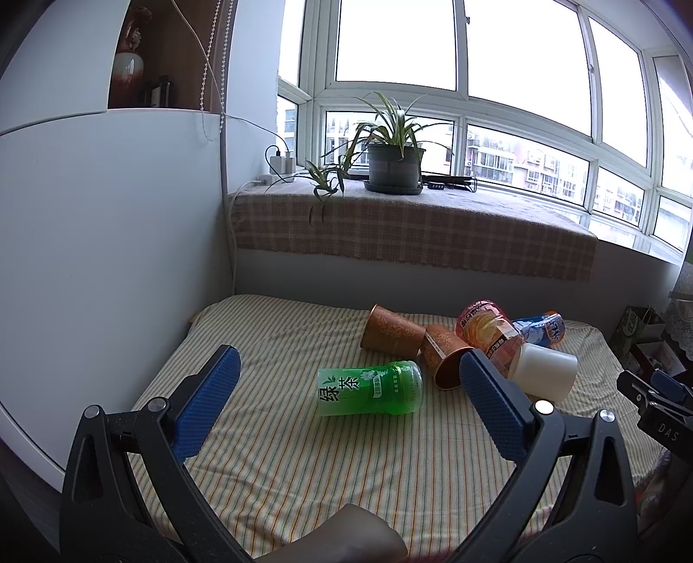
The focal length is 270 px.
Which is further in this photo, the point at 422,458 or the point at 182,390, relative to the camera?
the point at 422,458

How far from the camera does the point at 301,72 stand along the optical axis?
954 millimetres

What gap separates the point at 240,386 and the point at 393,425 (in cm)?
20.4

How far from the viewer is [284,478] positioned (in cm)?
20.9

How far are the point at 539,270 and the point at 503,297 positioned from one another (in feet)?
0.374

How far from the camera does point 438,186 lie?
2.466ft

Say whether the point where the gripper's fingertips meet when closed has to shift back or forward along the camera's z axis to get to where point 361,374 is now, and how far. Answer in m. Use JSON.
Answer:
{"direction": "forward", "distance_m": 0.153}

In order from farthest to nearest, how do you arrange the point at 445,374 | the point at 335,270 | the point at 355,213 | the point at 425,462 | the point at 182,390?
1. the point at 335,270
2. the point at 355,213
3. the point at 445,374
4. the point at 425,462
5. the point at 182,390

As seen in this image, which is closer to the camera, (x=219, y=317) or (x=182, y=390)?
(x=182, y=390)

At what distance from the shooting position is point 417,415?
28.9 cm

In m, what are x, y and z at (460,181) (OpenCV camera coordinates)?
(0.384, -0.320, 0.815)

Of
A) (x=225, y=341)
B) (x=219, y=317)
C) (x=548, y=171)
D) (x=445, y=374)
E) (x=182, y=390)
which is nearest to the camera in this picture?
(x=182, y=390)

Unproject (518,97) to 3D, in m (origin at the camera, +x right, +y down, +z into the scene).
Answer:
(0.852, -0.889, 0.907)

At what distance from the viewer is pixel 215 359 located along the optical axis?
90 millimetres

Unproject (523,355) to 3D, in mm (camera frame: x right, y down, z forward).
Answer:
(237, 109, 293)

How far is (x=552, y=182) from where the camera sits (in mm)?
1061

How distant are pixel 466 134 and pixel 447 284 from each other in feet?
2.970

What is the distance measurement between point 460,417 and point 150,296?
1.672 ft

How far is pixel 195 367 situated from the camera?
336 mm

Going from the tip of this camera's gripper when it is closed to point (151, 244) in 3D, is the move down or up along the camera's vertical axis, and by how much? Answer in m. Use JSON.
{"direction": "up", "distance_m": 0.088}

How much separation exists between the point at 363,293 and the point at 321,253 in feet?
0.427

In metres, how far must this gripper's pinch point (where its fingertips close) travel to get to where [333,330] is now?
0.315

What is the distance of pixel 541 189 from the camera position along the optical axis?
1093 mm

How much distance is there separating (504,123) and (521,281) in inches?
36.27

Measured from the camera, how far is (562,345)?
0.372 meters

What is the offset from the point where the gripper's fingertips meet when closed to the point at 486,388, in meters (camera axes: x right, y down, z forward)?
(0.049, 0.006, -0.051)

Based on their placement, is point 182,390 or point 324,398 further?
point 324,398
